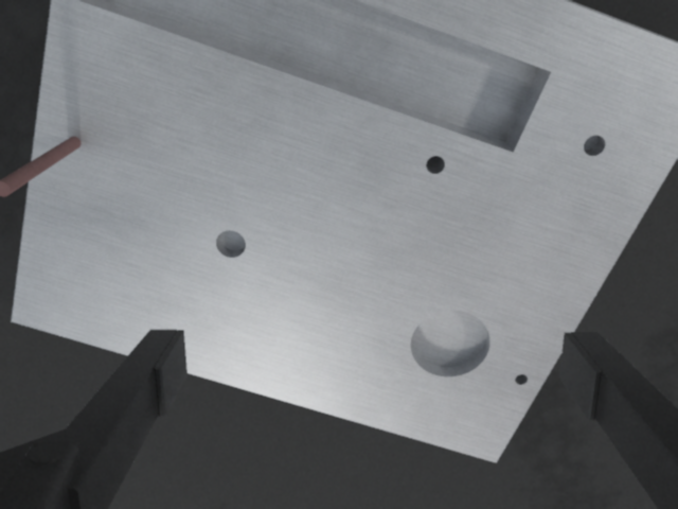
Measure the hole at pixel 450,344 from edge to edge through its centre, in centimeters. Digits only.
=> 2.9
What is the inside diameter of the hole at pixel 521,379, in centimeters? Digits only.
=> 0.5
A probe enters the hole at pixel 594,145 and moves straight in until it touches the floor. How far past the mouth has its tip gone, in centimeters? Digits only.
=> 0.7
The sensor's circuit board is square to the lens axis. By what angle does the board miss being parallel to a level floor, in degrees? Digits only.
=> 25
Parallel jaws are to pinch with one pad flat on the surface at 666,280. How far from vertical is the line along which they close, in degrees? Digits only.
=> 0
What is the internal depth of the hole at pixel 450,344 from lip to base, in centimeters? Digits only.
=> 0.6
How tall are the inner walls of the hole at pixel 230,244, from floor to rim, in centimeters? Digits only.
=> 0.6
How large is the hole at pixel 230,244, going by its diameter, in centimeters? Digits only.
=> 1.0
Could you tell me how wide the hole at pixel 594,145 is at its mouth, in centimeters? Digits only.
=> 0.7
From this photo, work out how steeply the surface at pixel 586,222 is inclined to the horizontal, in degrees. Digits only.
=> 0
